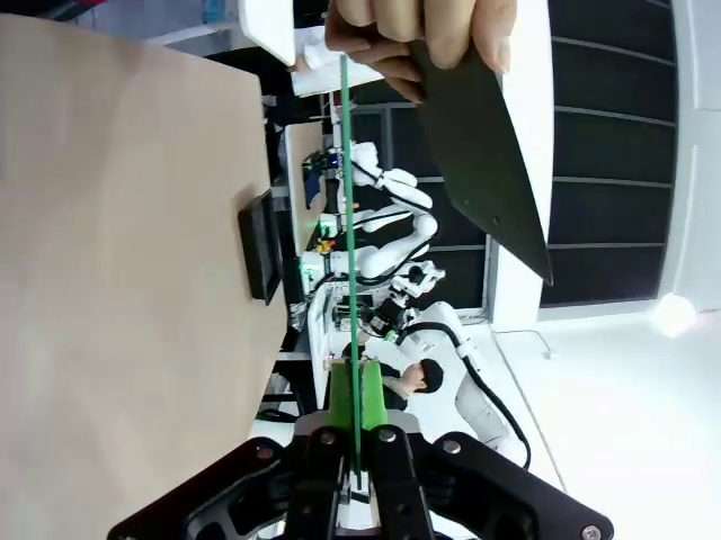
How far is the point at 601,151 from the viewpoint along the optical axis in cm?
440.2

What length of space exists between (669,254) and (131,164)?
6588 mm

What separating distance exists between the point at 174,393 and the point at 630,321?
616.5cm

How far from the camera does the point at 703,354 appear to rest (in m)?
3.99

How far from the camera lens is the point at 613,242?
4.90 metres

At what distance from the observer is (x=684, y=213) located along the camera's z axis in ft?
14.35

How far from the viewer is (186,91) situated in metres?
0.43

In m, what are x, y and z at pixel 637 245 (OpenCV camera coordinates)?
(3.974, -0.436, 4.902)

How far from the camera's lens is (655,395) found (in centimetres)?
360.1

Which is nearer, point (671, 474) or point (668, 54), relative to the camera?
point (671, 474)

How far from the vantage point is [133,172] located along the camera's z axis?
0.34 m

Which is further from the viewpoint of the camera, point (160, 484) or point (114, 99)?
point (160, 484)

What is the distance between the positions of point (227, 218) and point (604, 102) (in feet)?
17.24

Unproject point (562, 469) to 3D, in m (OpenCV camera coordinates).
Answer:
(1.794, 1.713, 3.016)

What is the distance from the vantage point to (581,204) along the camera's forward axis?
185.16 inches

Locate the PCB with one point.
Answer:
(348, 225)

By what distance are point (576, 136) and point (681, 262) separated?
248.1 cm

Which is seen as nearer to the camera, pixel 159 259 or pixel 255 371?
pixel 159 259
